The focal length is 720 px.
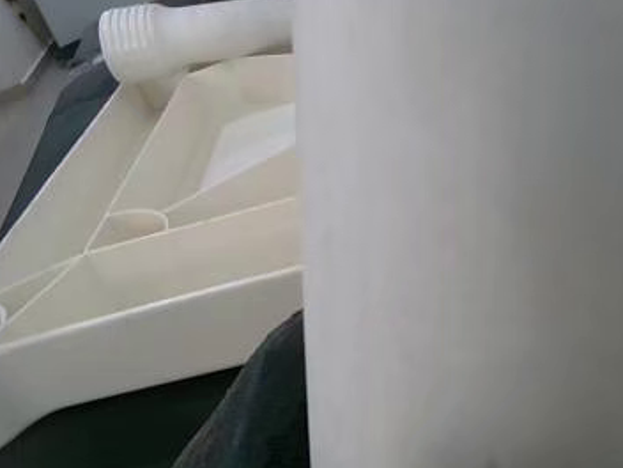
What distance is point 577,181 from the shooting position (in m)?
0.053

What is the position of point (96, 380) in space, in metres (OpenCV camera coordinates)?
(-0.066, 0.046, 0.234)

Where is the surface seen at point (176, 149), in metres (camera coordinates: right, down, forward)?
(-0.067, -0.042, 0.373)

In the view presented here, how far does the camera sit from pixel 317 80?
0.063m

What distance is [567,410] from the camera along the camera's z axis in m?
0.052

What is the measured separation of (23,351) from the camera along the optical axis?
0.749ft

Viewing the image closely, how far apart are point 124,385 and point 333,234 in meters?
0.191

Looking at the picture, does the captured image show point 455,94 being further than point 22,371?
No

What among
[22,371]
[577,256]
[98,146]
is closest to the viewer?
[577,256]

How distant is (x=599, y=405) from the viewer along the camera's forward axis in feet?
0.171

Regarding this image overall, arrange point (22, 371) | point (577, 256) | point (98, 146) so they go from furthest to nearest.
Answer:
1. point (98, 146)
2. point (22, 371)
3. point (577, 256)

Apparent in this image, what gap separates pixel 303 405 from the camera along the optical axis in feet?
0.232

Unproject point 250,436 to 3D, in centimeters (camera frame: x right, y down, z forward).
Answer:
(-0.5, 1.9, 6.7)

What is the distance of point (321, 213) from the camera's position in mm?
62

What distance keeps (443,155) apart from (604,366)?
0.020 meters

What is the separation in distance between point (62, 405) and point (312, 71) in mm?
208

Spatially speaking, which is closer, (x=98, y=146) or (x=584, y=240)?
(x=584, y=240)

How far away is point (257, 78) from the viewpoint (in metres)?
0.412

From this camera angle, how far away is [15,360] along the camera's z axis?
23.1cm

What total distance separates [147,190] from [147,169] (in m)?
0.018
